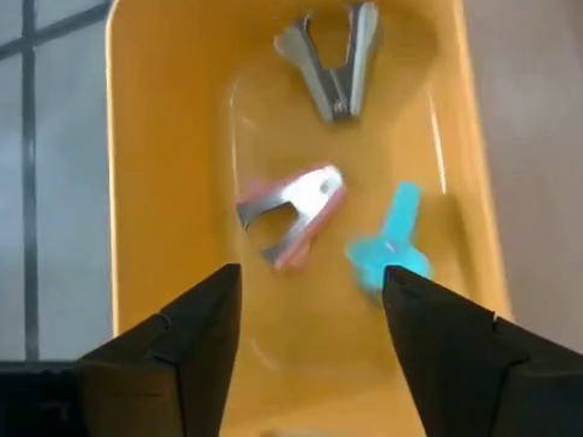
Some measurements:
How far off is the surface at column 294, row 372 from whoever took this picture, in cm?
About 18.4 cm.
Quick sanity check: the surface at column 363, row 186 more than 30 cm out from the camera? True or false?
False
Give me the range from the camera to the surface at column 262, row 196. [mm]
Around 193 mm.
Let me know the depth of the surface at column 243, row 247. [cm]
It's 20.5 cm away.
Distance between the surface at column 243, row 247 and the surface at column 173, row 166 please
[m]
roughly 0.054 m
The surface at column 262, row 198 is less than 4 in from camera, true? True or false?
False
